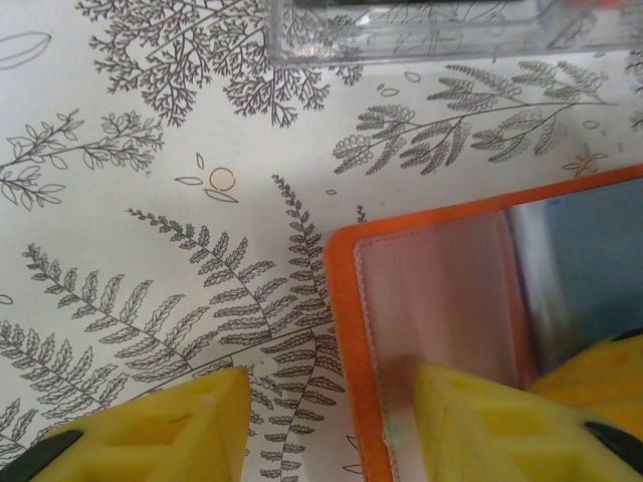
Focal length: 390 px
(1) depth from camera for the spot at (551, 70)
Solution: 14.1 centimetres
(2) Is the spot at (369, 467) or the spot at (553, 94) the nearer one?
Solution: The spot at (369, 467)
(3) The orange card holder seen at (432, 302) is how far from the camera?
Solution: 11.4 centimetres
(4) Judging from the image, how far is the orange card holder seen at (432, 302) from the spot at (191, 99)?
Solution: 9.4 centimetres
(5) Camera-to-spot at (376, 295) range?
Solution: 10.5 centimetres
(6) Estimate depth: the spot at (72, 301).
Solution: 11.0 centimetres
